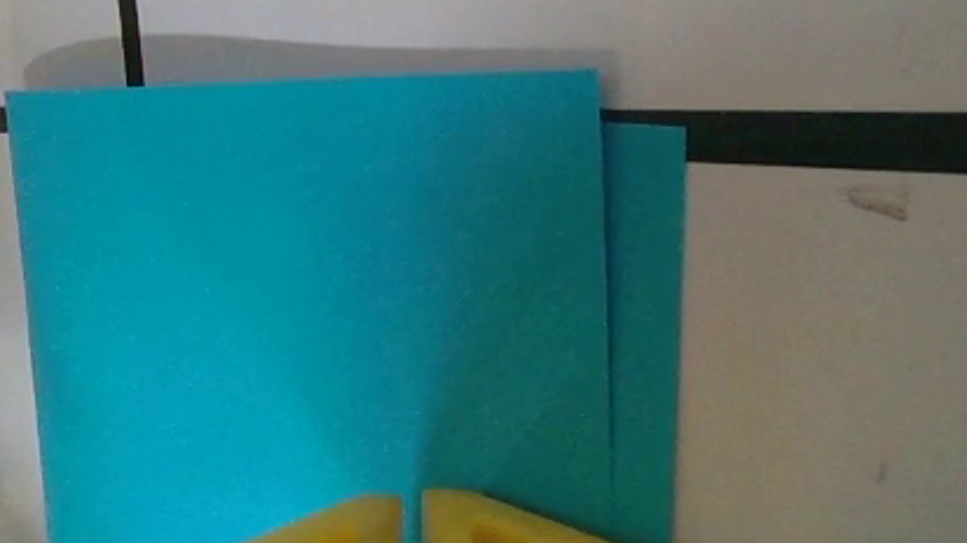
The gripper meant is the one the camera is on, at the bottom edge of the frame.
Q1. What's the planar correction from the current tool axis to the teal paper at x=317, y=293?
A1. Left: 1.0 centimetres; up: 2.2 centimetres

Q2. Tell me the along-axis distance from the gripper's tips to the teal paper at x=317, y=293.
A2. 1.2 centimetres

